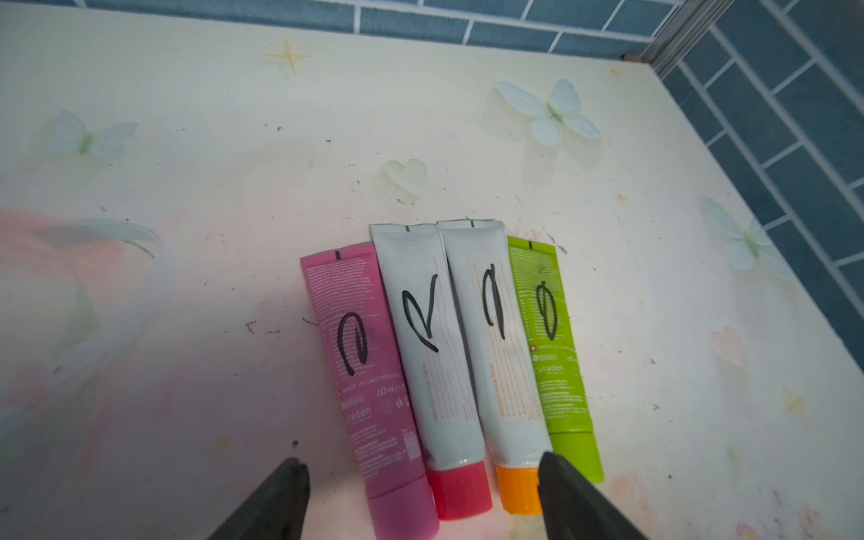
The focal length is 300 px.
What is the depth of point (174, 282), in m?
0.163
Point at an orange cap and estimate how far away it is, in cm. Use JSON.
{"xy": [519, 491], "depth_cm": 14.5}
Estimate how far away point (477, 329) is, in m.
0.177
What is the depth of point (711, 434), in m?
0.218
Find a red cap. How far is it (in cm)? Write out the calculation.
Position in the image: (460, 492)
Opposite edges: (434, 496), (488, 485)
Apparent size = √((488 - 434)² + (496 - 485)²) = 55 px
True size ≈ 2.5 cm
Depth = focal length × true size / apparent size = 300 × 2.5 / 55 = 13.6 cm
